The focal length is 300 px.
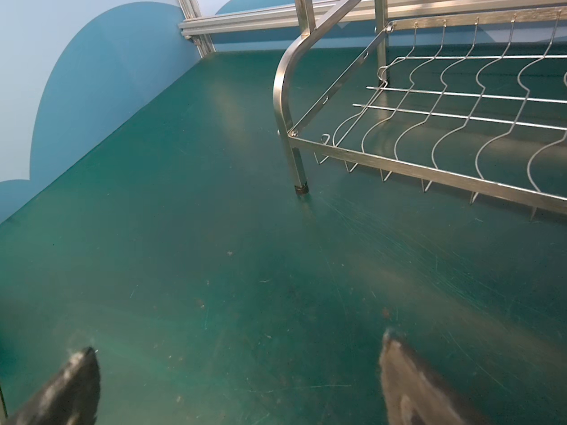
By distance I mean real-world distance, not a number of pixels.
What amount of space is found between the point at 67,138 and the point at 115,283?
1.450 ft

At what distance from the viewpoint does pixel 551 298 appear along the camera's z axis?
0.264 meters

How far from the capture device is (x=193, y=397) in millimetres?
265

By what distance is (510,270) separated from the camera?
0.281 metres

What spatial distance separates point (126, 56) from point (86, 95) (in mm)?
137

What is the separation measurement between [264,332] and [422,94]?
0.367m

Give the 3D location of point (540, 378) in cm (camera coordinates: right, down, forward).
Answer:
(16.1, 9.9, 23.7)

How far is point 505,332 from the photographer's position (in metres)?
0.255

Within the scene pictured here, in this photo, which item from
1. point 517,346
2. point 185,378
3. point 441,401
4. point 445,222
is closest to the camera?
point 441,401

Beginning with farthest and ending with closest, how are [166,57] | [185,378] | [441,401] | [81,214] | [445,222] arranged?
[166,57] > [81,214] > [445,222] > [185,378] > [441,401]

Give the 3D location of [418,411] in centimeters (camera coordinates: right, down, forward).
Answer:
(3.2, 4.6, 8.7)

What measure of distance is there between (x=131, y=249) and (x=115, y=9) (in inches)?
22.28

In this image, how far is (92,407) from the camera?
0.086 meters

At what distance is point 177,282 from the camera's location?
13.57 inches

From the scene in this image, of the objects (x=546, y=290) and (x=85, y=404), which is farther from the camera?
(x=546, y=290)

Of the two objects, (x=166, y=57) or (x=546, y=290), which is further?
(x=166, y=57)

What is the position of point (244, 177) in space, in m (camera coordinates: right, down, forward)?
(-0.060, -0.049, 0.435)

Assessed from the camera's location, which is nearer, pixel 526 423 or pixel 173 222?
pixel 526 423

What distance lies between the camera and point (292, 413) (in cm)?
24.7

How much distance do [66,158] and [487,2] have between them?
798 millimetres

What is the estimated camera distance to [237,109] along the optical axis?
1.860ft

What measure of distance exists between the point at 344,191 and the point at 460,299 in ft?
0.491

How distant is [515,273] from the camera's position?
279 mm
